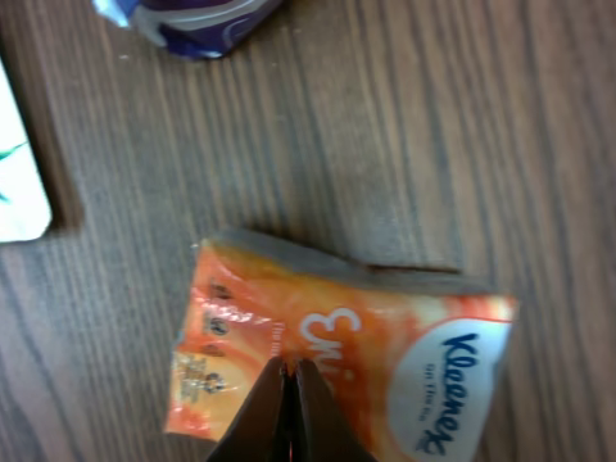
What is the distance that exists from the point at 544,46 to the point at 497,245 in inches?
2.36

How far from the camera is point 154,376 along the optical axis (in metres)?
0.126

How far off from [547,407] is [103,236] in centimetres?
14.4

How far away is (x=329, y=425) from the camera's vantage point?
64 millimetres

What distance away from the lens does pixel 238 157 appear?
124mm

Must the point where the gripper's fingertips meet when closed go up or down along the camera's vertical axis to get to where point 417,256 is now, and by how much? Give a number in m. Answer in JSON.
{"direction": "up", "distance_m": 0.027}

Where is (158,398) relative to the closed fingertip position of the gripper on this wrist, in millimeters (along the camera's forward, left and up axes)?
(31, 42, -17)

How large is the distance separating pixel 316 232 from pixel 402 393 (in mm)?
52

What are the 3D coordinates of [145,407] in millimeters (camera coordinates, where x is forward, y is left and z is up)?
(126, 50, -55)

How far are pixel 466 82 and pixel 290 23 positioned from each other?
0.055m

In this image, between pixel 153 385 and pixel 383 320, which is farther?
pixel 153 385

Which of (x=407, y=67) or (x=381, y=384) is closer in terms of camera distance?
(x=381, y=384)

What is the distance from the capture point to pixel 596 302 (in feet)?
0.417

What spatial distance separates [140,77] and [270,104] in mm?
40

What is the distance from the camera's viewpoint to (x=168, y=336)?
0.411 feet

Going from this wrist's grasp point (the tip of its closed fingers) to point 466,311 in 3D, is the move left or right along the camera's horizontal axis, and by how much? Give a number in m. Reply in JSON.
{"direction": "right", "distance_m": 0.039}

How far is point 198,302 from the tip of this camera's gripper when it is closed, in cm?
2.8

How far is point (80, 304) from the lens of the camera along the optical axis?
0.124 meters

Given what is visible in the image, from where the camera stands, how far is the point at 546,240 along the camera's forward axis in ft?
0.414

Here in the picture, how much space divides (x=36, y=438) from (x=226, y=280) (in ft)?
0.300

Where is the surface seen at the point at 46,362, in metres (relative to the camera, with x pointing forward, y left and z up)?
(0.125, 0.081, -0.041)

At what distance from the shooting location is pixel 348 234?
0.125 m

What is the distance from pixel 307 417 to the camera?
2.62 inches

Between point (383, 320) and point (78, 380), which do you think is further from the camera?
point (78, 380)

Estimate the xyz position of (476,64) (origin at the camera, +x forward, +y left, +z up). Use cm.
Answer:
(12.4, -4.9, 4.9)
